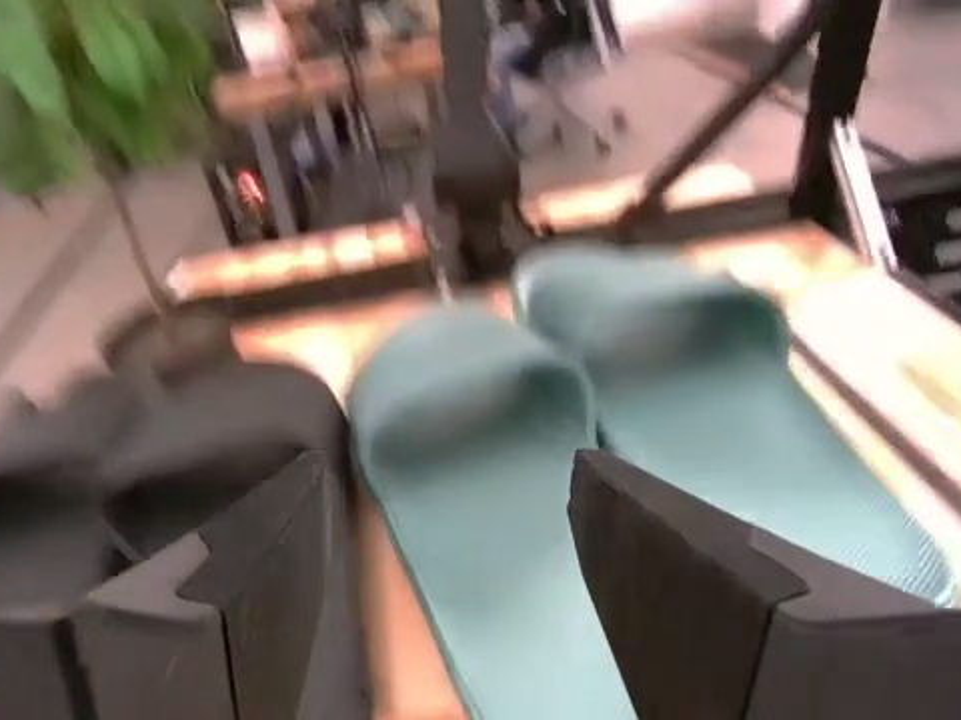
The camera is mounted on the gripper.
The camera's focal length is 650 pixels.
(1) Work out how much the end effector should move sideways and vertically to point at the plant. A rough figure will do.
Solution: 196 mm to the left / 80 mm up
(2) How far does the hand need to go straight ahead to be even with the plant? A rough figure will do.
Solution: 283 mm
